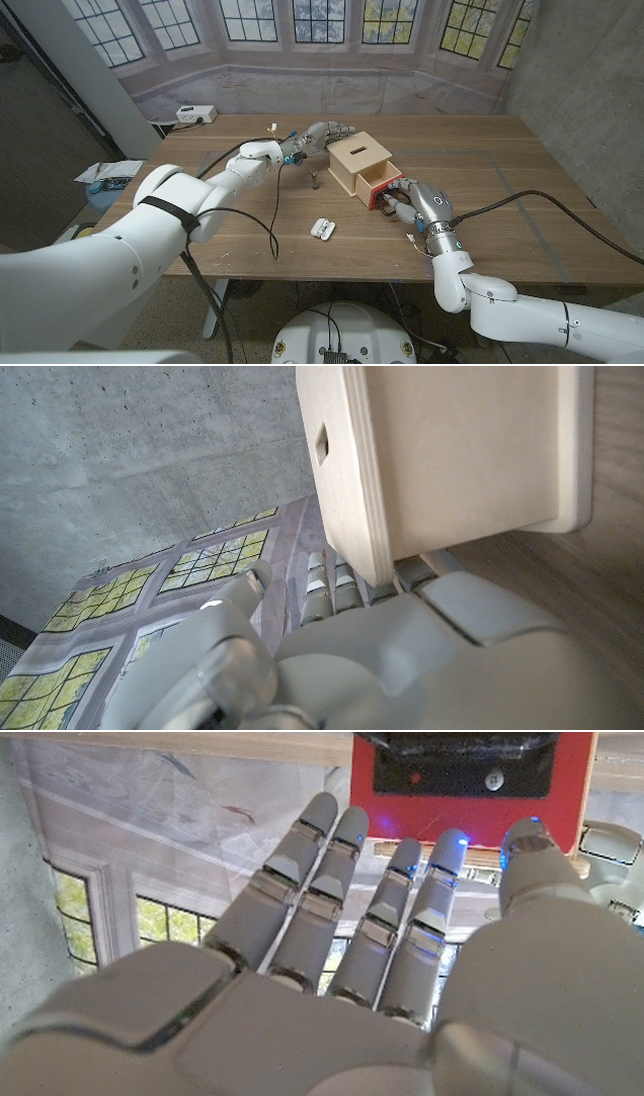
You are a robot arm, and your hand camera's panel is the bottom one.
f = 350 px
- Compared to the surface at (x=608, y=735), how much farther from the lens is the surface at (x=92, y=962) (millimetres)? No need to be exact.
- ~413 mm
- How far does the surface at (x=603, y=815) lie from the point of view of this shot (millimetres)? No need to be exact.
- ~670 mm
- camera to the surface at (x=107, y=865) distance pls
I need it in millimetres. No need to be exact.
- ~662 mm
- Say whether the surface at (x=171, y=890) is located less than 300 mm from the camera that shot this.
- no
- How much distance separates the camera from the surface at (x=174, y=775) (millimetres)? No need to be exact.
- ~623 mm
- quick q: the surface at (x=348, y=792) under 300 mm from the cam?
- no
- What's the spatial distance between the surface at (x=107, y=865) and the surface at (x=171, y=890) (millimetres)? No need to be exact.
- ~108 mm
